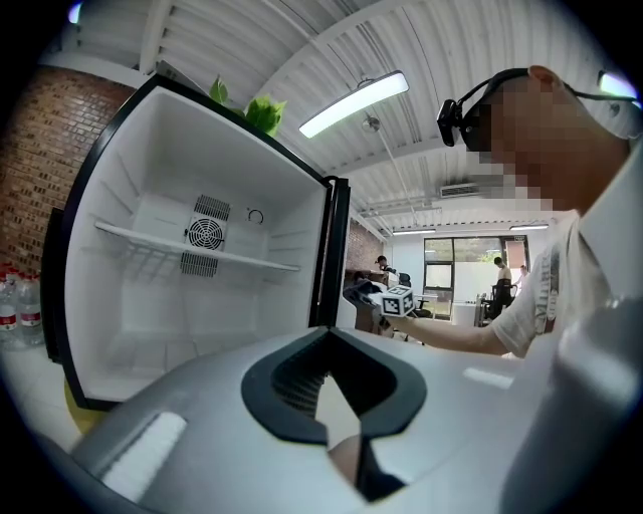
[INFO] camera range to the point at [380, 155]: 6.6 ft.
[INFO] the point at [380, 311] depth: 1.4 ft.
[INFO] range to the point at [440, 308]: 11.3 ft.
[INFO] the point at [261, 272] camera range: 1.3 ft.
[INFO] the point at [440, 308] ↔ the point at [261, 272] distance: 15.5 ft.
